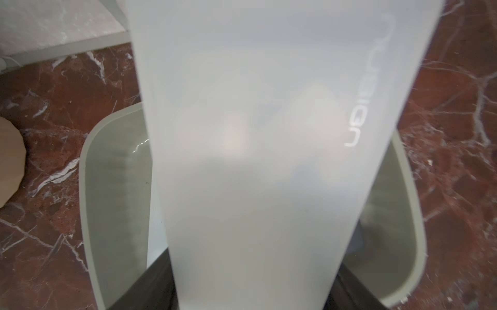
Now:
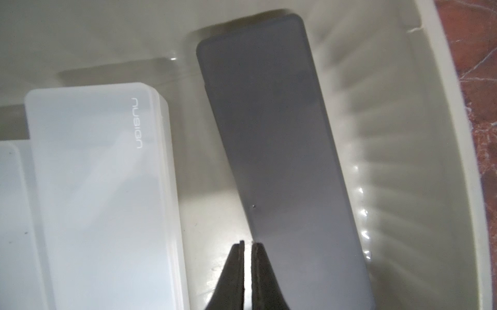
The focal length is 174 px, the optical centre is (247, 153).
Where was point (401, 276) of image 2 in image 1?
[383, 228]
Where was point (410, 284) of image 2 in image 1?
[387, 230]
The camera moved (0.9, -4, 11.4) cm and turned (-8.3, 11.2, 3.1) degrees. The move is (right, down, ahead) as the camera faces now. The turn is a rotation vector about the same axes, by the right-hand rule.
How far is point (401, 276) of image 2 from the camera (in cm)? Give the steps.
In image 1: (383, 228)
Lens distortion: small, but non-square pixels can throw off triangulation
Depth by eye ≈ 12.2 cm
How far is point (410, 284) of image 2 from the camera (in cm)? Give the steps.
In image 1: (387, 230)
Lens distortion: small, but non-square pixels can throw off triangulation
Depth by eye ≈ 11.7 cm
